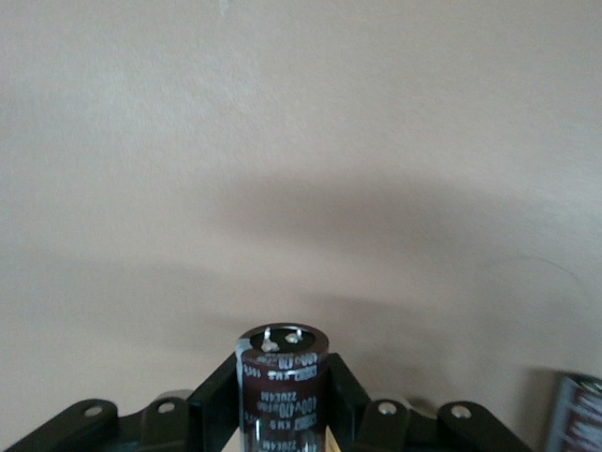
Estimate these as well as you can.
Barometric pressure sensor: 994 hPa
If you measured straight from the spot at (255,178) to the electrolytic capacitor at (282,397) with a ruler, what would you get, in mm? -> Estimated: 117 mm.
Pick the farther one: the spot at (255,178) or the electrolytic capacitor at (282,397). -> The spot at (255,178) is farther.
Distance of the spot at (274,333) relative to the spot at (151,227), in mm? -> Around 105 mm.
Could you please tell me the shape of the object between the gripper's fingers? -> A cylinder
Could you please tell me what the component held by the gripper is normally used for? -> Storing electrical charge in circuits
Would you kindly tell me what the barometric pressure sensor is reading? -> The barometric pressure sensor reads 994 hPa.
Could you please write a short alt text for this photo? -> A black robotic gripper holds a dark brown capacitor in front of a plain, pale surface.
